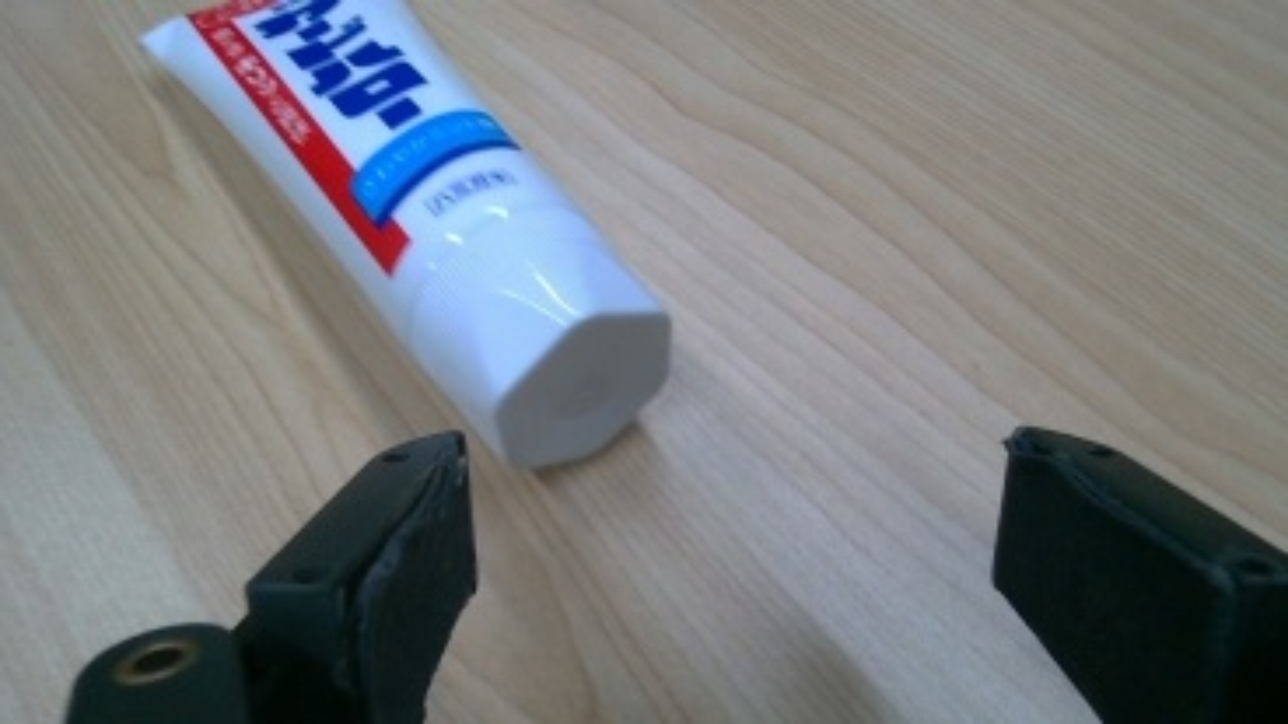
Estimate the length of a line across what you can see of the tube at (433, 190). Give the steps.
True size ~ 3.7 cm
Opposite edges: (344, 268), (502, 131)
Size in pixels = sqrt((502 - 344)**2 + (268 - 131)**2) = 209 px
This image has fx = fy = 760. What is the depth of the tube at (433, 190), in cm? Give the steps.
Depth = focal length * true size / size in pixels = 760 * 3.7 / 209 = 13.5 cm
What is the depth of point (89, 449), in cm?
14.1
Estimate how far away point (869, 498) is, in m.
0.143
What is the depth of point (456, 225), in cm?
12.0
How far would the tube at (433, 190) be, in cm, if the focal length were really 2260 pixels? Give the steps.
Depth = focal length * true size / size in pixels = 2260 * 3.7 / 209 = 40.0 cm
